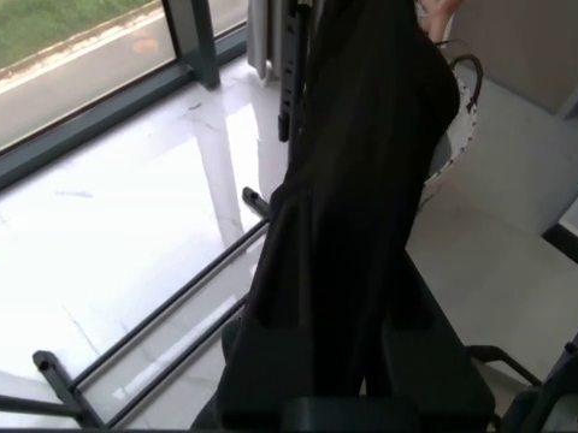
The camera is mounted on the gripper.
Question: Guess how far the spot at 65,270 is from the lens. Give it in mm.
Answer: 1128 millimetres

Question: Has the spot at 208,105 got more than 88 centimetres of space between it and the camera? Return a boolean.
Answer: true

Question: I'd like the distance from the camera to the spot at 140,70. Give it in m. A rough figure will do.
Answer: 1.43 metres

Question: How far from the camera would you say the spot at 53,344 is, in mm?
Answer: 1025 millimetres

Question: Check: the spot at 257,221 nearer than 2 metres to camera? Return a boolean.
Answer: true

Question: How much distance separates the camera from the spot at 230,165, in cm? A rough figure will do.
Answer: 135 centimetres

